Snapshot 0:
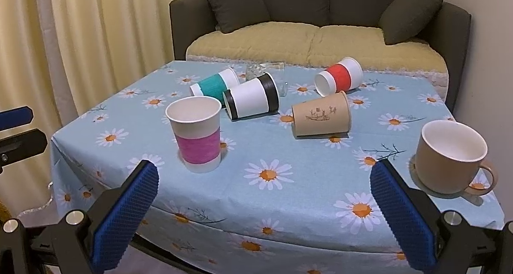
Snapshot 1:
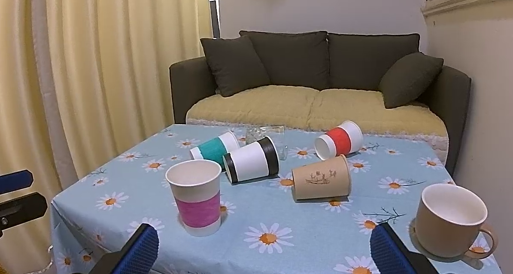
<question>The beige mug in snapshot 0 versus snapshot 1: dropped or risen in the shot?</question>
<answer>Risen</answer>
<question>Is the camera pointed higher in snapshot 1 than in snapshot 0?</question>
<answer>Yes</answer>
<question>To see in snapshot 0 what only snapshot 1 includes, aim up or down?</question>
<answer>Up</answer>
